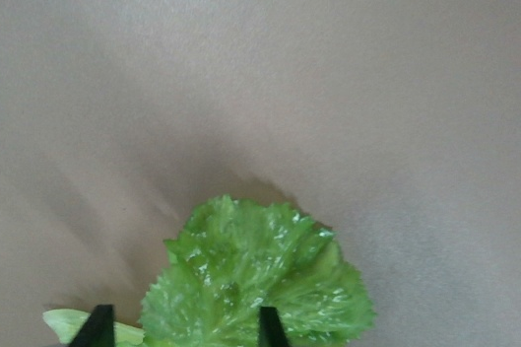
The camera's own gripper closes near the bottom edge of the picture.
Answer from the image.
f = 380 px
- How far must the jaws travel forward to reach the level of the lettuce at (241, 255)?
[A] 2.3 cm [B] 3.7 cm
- A
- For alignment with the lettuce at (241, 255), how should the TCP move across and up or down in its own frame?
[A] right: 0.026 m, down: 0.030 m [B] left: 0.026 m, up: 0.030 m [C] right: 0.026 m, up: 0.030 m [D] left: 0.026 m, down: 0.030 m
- C
